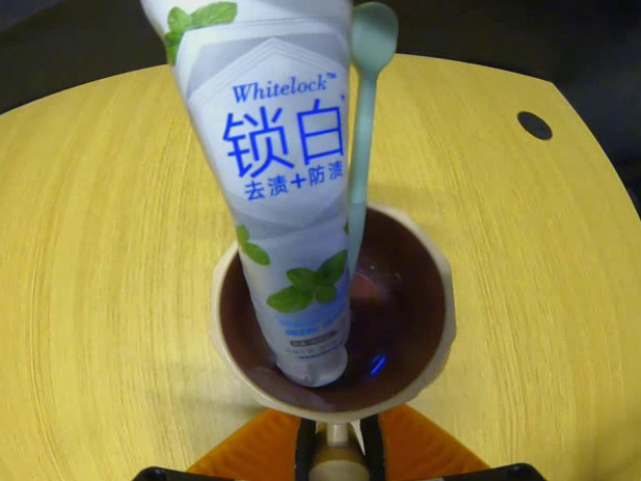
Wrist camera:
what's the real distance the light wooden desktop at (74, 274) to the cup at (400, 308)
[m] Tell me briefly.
Roughly 0.264 m.
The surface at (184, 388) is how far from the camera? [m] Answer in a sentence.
The camera is 0.200 m from the surface at (184, 388).
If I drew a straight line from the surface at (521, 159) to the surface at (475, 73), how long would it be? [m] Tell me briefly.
About 0.177 m.
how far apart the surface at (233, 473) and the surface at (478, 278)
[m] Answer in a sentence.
That's roughly 0.238 m.
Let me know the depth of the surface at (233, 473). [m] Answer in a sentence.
That's 0.069 m.
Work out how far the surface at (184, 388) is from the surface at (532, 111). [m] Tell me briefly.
Best guess: 0.518 m.
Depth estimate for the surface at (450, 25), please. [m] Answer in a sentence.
The depth is 0.293 m.
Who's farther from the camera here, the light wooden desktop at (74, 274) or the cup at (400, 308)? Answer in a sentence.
The farther one is the light wooden desktop.
